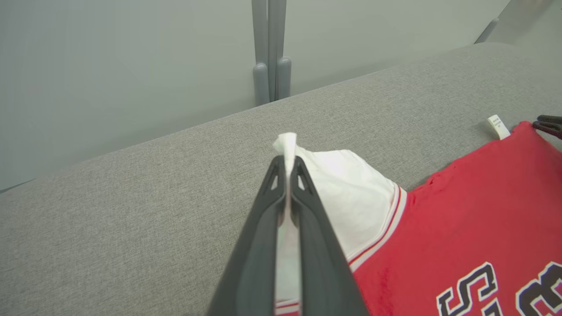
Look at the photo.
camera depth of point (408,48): 0.73m
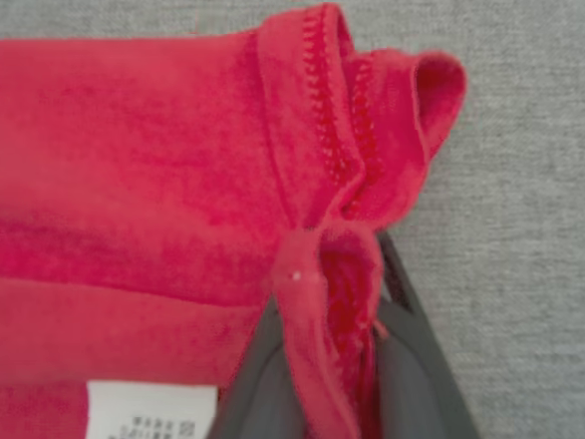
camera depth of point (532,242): 0.10m
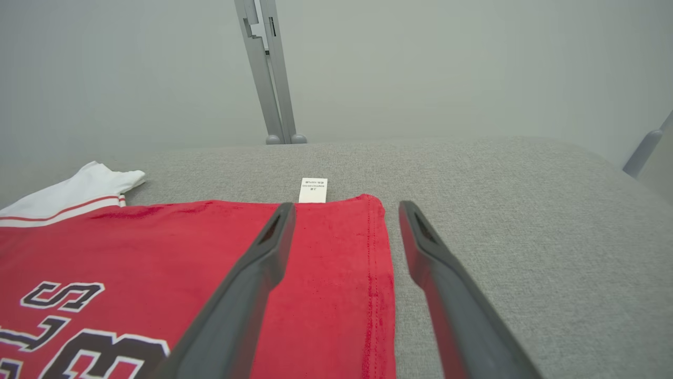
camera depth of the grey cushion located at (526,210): 0.25m
